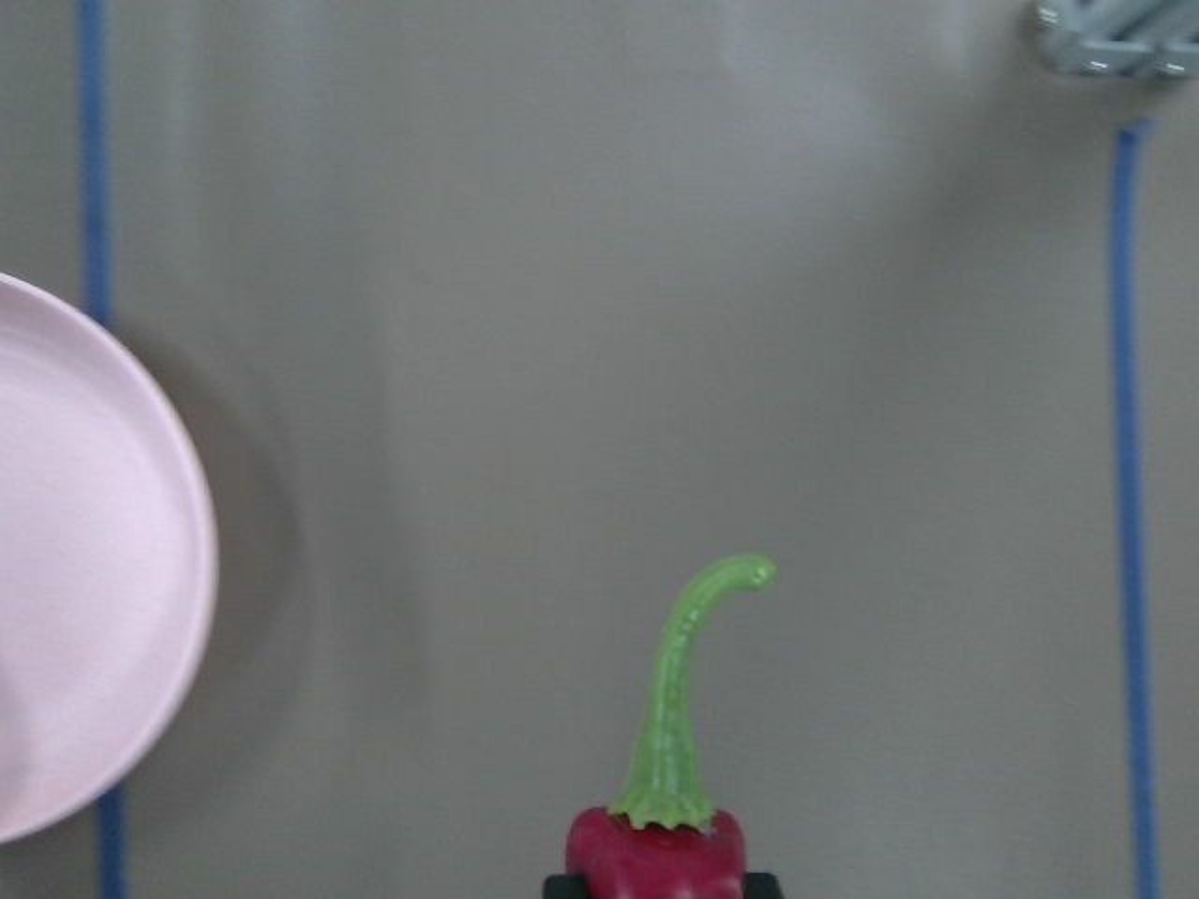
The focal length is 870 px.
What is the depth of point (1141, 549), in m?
0.349
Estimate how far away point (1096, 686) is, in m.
0.347
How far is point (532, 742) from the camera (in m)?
0.331
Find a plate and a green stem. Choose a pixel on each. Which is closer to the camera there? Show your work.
Plate: pixel (105, 506), depth ≈ 31.6 cm
Green stem: pixel (664, 795), depth ≈ 13.3 cm
Depths: 13.3 < 31.6
Closer: green stem
